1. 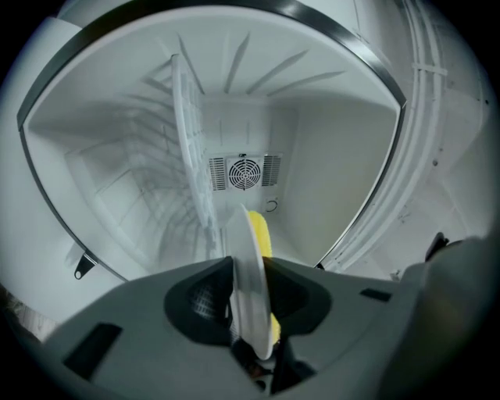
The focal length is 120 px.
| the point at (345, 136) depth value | 14.5 cm. |
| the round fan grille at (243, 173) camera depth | 28.2 cm. |
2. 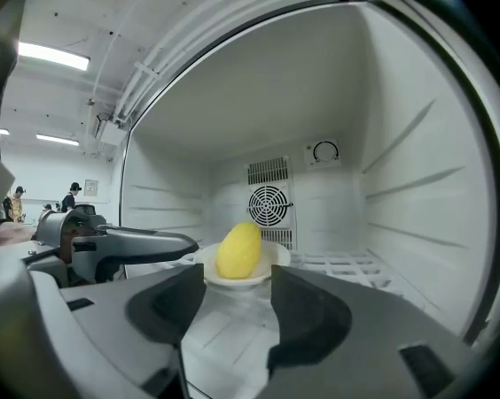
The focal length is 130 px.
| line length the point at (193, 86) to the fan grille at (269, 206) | 23.1 cm. |
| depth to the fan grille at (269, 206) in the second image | 26.4 cm. |
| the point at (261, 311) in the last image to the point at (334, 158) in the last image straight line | 34.4 cm. |
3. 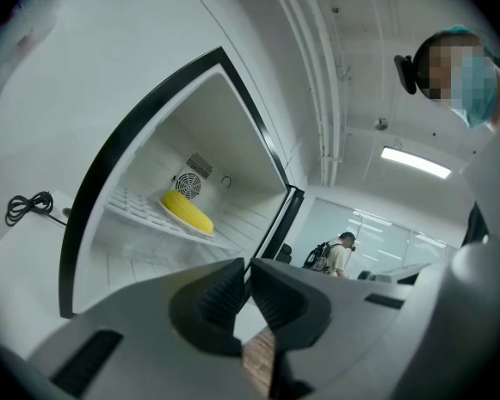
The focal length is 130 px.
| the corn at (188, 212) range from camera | 26.6 cm. |
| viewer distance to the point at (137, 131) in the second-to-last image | 18.0 cm. |
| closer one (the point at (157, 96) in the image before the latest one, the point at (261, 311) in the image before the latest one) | The point at (157, 96) in the image before the latest one. |
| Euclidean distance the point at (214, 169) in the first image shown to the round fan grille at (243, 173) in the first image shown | 7.0 cm. |
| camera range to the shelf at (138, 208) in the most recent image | 17.8 cm. |
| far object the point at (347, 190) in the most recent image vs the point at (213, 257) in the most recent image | The point at (347, 190) in the most recent image. |
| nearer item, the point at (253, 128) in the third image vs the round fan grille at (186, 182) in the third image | The point at (253, 128) in the third image. |
